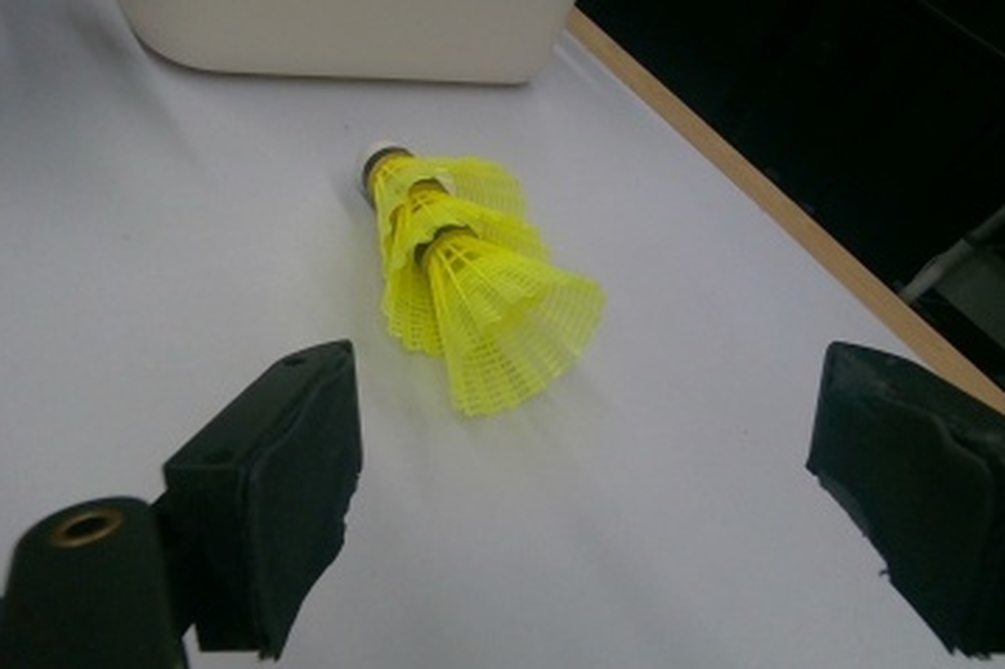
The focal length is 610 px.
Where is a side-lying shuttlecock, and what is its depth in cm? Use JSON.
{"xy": [482, 306], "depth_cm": 19.7}
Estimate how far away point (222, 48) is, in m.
0.284
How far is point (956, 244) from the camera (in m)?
1.409
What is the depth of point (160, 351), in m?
0.196
